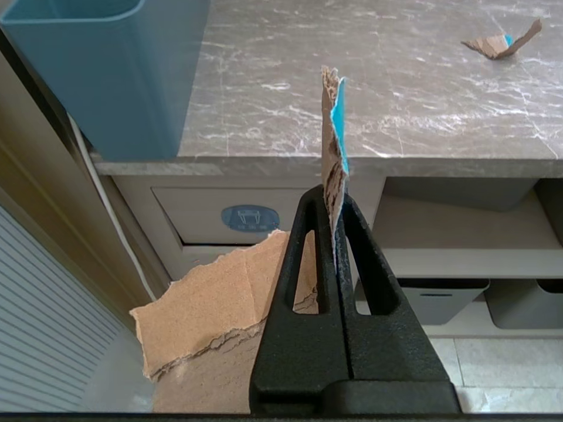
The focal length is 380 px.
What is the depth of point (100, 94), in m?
0.377
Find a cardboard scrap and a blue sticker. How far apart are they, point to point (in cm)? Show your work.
Cardboard scrap: pixel (495, 46), depth: about 61.8 cm
Blue sticker: pixel (250, 218), depth: about 66.6 cm
Offset in the image plane: about 49.5 cm
Depth offset = 66.6 - 61.8 = 4.8 cm
Total distance = sqrt(offset in the image plane^2 + depth offset^2) = sqrt(49.5^2 + 4.8^2) = 49.7 cm
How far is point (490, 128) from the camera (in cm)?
50.6
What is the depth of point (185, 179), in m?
0.556
